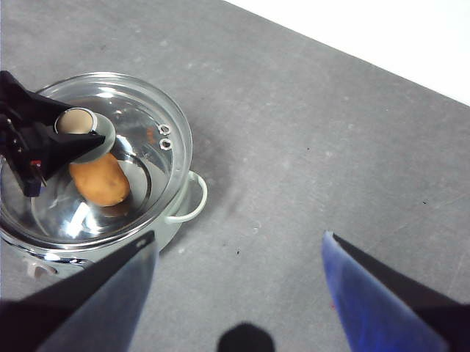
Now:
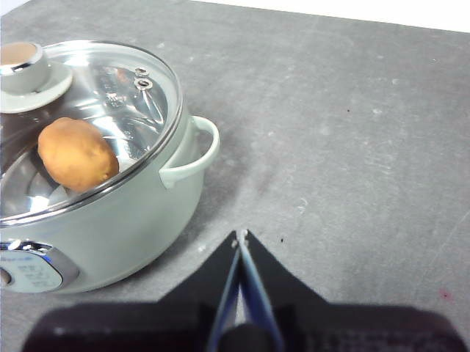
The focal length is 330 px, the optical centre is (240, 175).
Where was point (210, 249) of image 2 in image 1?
[187, 252]
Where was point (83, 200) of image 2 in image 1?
[115, 240]
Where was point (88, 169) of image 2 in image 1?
[109, 194]
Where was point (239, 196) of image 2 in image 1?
[213, 212]
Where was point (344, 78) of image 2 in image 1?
[313, 115]
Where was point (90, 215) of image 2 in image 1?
[117, 247]
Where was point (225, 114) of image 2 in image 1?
[212, 134]
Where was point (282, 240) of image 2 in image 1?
[238, 253]
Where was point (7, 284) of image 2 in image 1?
[54, 274]
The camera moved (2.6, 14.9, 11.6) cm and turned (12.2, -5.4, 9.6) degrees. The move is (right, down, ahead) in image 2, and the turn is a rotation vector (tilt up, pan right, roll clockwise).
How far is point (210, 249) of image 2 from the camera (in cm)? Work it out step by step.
Same point in image 1: (187, 252)
Lens distortion: small
Corrected for the turn = (187, 252) rotated by (-12.2, 5.4, -9.6) degrees = (236, 336)
Parallax in y = 336 − 249 = 87 px
Pixels from centre = 336 − 175 = 161 px
Depth = (focal length × move down − pixels from centre × move ahead) ÷ parallax = (330 × 14.9 − 161 × 11.6) ÷ 87 = (4917 − 1867.6) ÷ 87 = 3049.4 ÷ 87 = 35.1 cm
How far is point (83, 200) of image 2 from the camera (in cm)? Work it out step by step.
Same point in image 1: (115, 240)
Lens distortion: small
Corrected for the turn = (115, 240) rotated by (-12.2, 5.4, -9.6) degrees = (161, 333)
Parallax in y = 333 − 200 = 133 px
Pixels from centre = 333 − 175 = 158 px
Depth = (focal length × move down − pixels from centre × move ahead) ÷ parallax = (330 × 14.9 − 158 × 11.6) ÷ 133 = (4917 − 1832.8) ÷ 133 = 3084.2 ÷ 133 = 23.2 cm
